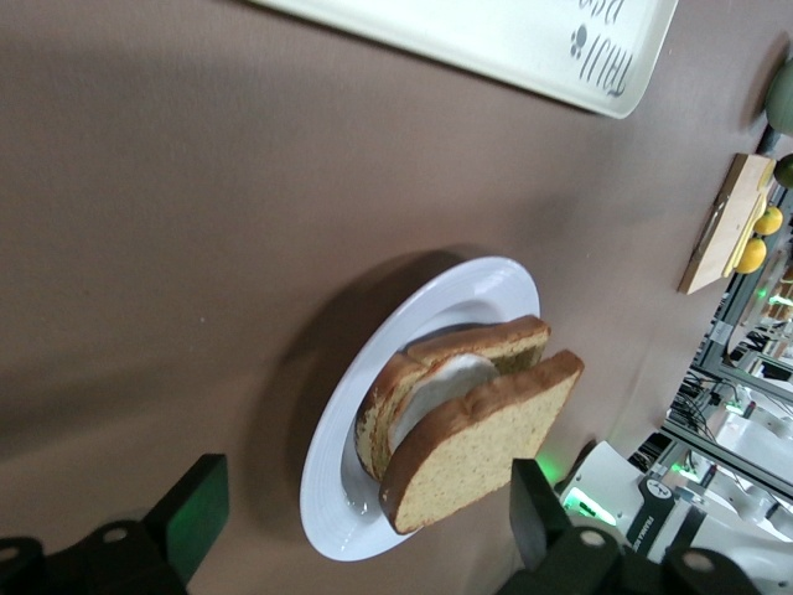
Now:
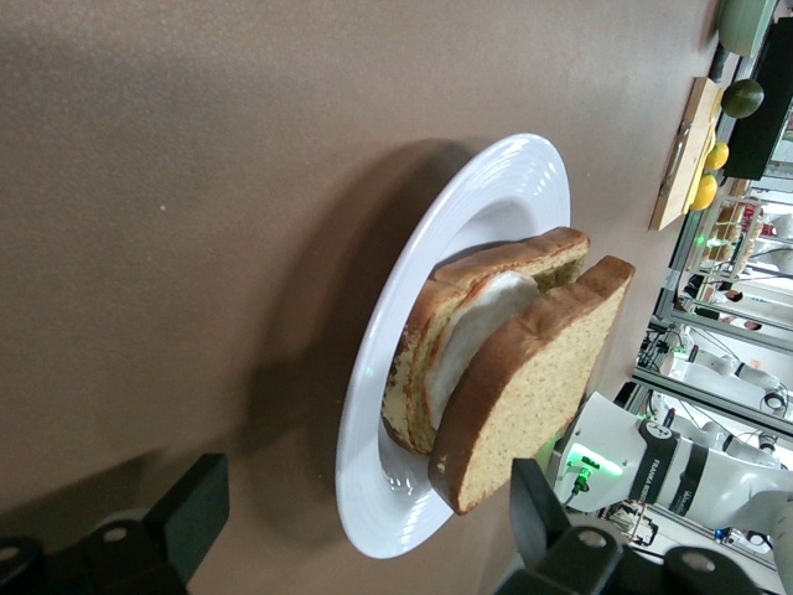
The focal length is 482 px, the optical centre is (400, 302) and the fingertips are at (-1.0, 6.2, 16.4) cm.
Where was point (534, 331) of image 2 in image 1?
[469, 411]
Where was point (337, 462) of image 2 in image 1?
[302, 485]
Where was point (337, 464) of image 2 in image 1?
[302, 486]
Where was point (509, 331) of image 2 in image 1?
[447, 409]
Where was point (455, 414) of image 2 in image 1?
[397, 462]
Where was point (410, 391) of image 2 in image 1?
[375, 437]
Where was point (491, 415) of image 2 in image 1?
[421, 469]
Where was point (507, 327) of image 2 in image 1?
[447, 405]
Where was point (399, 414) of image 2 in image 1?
[366, 453]
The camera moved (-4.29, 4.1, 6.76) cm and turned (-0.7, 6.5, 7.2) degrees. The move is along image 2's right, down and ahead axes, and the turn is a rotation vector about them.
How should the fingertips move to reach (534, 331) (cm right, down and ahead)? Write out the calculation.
Same point in image 1: (469, 411)
Lens distortion: small
Without the rotation = (469, 411) rotated by (0.7, -6.5, -7.2) degrees = (426, 398)
Parallax in x = 426 - 534 = -108 px
Pixels from centre = 426 - 400 = 26 px
Depth = (focal length * move right - pixels from centre * move ahead) / parallax = (482 * (-4.29) - 26 * 6.76) / (-108) = (-2067.78 - 175.76) / (-108) = -2243.54 / (-108) = 20.8 cm
Right of the camera = (x - centre x) * depth / focal length = (534 - 400) * 20.8 / 482 = 5.8 cm
Down from the camera = (y - centre y) * depth / focal length = (331 - 302) * 20.8 / 482 = 1.3 cm
From the fingertips = (right, down, depth) - fingertips = (5.8, 1.3, 20.8) - (-1.0, 6.2, 16.4) = (6.8, -4.9, 4.4) cm
Would the fingertips close on that exact spot? no
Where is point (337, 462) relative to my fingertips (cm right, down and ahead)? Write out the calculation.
Same point in image 1: (302, 485)
Lens distortion: small
Without the rotation = (302, 485) rotated by (0.7, -6.5, -7.2) degrees = (268, 498)
Parallax in x = 268 - 337 = -69 px
Pixels from centre = 268 - 400 = -132 px
Depth = (focal length * move right - pixels from centre * move ahead) / parallax = (482 * (-4.29) - (-132) * 6.76) / (-69) = (-2067.78 - (-892.32)) / (-69) = -1175.46 / (-69) = 17.0 cm
Right of the camera = (x - centre x) * depth / focal length = (337 - 400) * 17.0 / 482 = -2.2 cm
Down from the camera = (y - centre y) * depth / focal length = (462 - 302) * 17.0 / 482 = 5.6 cm
From the fingertips = (right, down, depth) - fingertips = (-2.2, 5.6, 17.0) - (-1.0, 6.2, 16.4) = (-1.2, -0.6, 0.6) cm
Would the fingertips close on that exact spot? maybe
